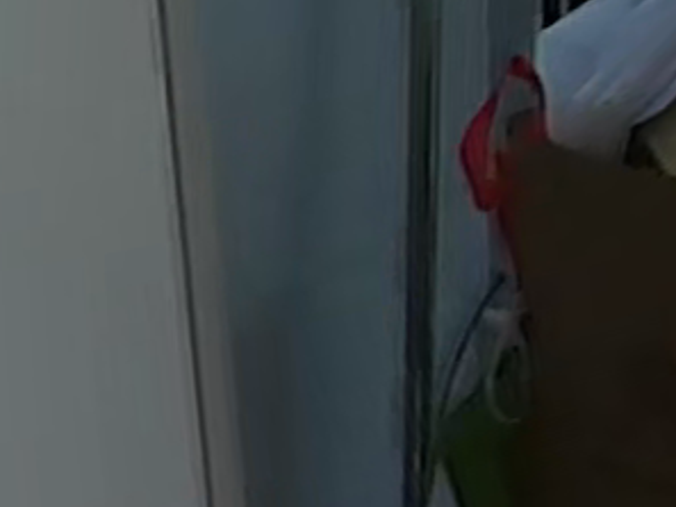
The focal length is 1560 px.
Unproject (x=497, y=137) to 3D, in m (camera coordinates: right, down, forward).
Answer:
(0.101, -0.074, 1.024)

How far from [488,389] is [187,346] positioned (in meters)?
0.515

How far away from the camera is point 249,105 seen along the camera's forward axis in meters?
1.319

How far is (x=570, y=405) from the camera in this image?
3.557 feet

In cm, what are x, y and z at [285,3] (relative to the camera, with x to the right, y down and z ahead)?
(-4.4, -20.6, 129.4)

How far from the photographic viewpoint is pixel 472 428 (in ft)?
3.442

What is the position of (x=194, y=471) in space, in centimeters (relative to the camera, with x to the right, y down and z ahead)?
(-5.2, 8.0, 56.5)

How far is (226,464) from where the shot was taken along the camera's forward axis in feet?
1.880

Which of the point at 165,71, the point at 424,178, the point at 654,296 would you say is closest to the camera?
the point at 165,71

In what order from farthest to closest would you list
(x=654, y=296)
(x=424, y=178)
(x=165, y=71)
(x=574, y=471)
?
(x=424, y=178), (x=574, y=471), (x=654, y=296), (x=165, y=71)

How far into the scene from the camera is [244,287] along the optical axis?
135.8cm

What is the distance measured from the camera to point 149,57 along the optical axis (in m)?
0.508

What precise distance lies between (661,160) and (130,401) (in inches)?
19.02

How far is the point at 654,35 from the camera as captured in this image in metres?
0.975

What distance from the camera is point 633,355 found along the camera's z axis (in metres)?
0.997

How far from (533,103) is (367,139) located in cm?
30.6

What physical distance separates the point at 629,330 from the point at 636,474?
3.87 inches

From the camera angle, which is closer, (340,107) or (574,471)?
(574,471)

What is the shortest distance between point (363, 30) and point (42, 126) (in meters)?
0.803

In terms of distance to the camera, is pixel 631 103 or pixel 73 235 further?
pixel 631 103

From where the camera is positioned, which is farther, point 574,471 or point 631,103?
point 574,471

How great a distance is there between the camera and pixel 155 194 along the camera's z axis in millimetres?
526

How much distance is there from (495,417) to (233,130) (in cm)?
40.2
